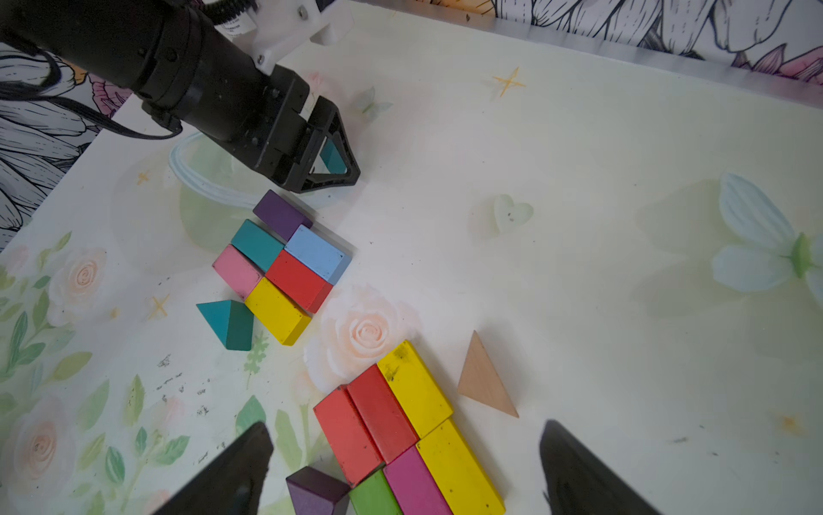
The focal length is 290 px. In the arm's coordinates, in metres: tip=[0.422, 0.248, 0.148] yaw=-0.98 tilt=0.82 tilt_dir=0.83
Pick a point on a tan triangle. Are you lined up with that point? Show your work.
Tan triangle: pixel (484, 384)
Spot straight below the gripper: (446, 402)
Error right in the image ≈ 0.026 m
Error up in the image ≈ 0.012 m
Image right, in the arm's axes = (cos(yaw), sin(yaw)) = (cos(-0.98), sin(-0.98)) = (0.557, -0.830)
Image up, in the arm's axes = (-sin(yaw), cos(yaw)) = (0.830, 0.557)
Move = error right × image right + error up × image up = 0.026 × (0.557, -0.830) + 0.012 × (0.830, 0.557) = (0.024, -0.015) m
Goal = tip + move = (0.422, 0.248) + (0.024, -0.015) = (0.446, 0.233) m
Distance to move = √(0.024² + (-0.015)²) = 0.028 m
Lined up (within 0.02 m)? 0.028 ≥ 0.02, so no
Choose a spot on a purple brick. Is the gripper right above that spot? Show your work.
Purple brick: pixel (280, 213)
Spot straight below the gripper: (446, 402)
Error right in the image ≈ -0.158 m
Error up in the image ≈ 0.156 m
Image right, in the arm's axes = (cos(yaw), sin(yaw)) = (cos(-0.98), sin(-0.98)) = (0.557, -0.830)
Image up, in the arm's axes = (-sin(yaw), cos(yaw)) = (0.830, 0.557)
Move = error right × image right + error up × image up = -0.158 × (0.557, -0.830) + 0.156 × (0.830, 0.557) = (0.041, 0.218) m
Goal = tip + move = (0.422, 0.248) + (0.041, 0.218) = (0.463, 0.466) m
Distance to move = √(0.041² + 0.218²) = 0.222 m
Lined up (within 0.02 m)? 0.222 ≥ 0.02, so no
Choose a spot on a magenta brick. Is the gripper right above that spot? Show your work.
Magenta brick: pixel (414, 486)
Spot straight below the gripper: (446, 402)
Error right in the image ≈ -0.023 m
Error up in the image ≈ -0.049 m
Image right, in the arm's axes = (cos(yaw), sin(yaw)) = (cos(-0.98), sin(-0.98)) = (0.557, -0.830)
Image up, in the arm's axes = (-sin(yaw), cos(yaw)) = (0.830, 0.557)
Move = error right × image right + error up × image up = -0.023 × (0.557, -0.830) + (-0.049) × (0.830, 0.557) = (-0.053, -0.008) m
Goal = tip + move = (0.422, 0.248) + (-0.053, -0.008) = (0.369, 0.240) m
Distance to move = √((-0.053)² + (-0.008)²) = 0.054 m
Lined up (within 0.02 m)? 0.054 ≥ 0.02, so no
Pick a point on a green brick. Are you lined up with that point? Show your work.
Green brick: pixel (373, 494)
Spot straight below the gripper: (446, 402)
Error right in the image ≈ -0.052 m
Error up in the image ≈ -0.056 m
Image right, in the arm's axes = (cos(yaw), sin(yaw)) = (cos(-0.98), sin(-0.98)) = (0.557, -0.830)
Image up, in the arm's axes = (-sin(yaw), cos(yaw)) = (0.830, 0.557)
Move = error right × image right + error up × image up = -0.052 × (0.557, -0.830) + (-0.056) × (0.830, 0.557) = (-0.075, 0.012) m
Goal = tip + move = (0.422, 0.248) + (-0.075, 0.012) = (0.347, 0.260) m
Distance to move = √((-0.075)² + 0.012²) = 0.076 m
Lined up (within 0.02 m)? 0.076 ≥ 0.02, so no
